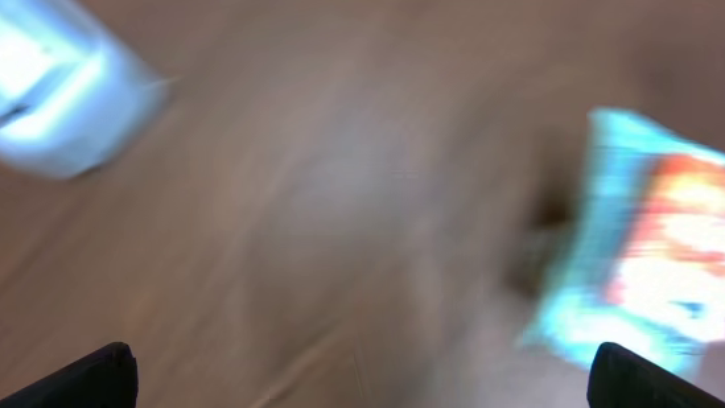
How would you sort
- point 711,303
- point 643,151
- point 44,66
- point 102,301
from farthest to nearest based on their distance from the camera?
point 102,301 > point 44,66 > point 643,151 > point 711,303

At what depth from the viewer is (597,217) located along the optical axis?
208 mm

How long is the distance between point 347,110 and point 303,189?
70mm

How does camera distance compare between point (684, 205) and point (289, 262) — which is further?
point (289, 262)

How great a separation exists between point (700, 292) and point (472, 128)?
18.3cm

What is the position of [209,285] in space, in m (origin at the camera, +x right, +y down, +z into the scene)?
(-0.117, 0.062, 0.322)

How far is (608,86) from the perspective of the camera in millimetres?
331

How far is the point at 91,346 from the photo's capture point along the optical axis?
12.59 inches

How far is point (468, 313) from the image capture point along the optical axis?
0.318 meters

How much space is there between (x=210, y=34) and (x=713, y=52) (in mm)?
389

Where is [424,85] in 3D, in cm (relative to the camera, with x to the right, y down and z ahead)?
(4.7, -9.1, 33.3)

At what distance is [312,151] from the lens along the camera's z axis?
0.330 m

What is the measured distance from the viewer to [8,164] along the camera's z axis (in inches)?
13.08

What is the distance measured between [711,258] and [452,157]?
17.3 centimetres

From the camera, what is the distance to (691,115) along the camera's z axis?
32.8 centimetres

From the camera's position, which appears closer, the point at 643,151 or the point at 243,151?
the point at 643,151

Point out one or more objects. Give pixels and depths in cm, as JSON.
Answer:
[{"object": "packet", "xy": [671, 252], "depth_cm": 19.0}, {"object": "scanner", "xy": [23, 83], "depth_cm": 26.7}]

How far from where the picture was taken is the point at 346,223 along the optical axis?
0.325m
